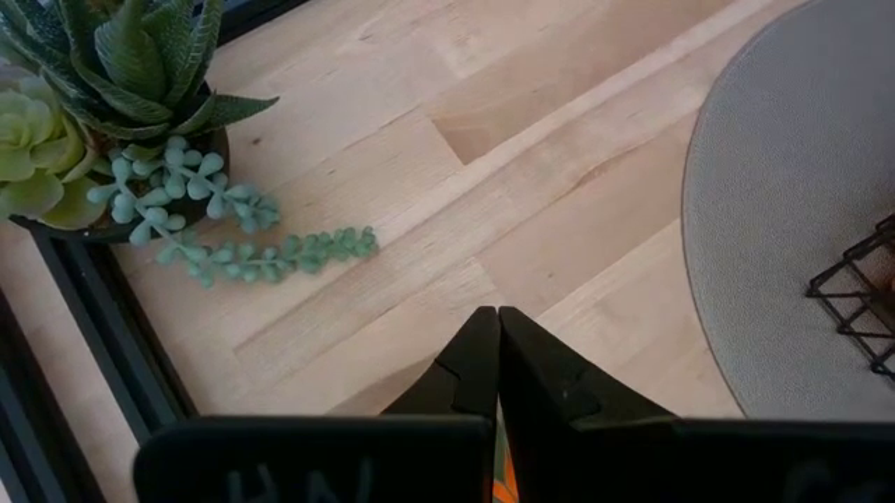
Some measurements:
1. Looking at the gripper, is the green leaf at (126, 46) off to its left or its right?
left
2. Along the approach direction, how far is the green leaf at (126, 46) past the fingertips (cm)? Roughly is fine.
8
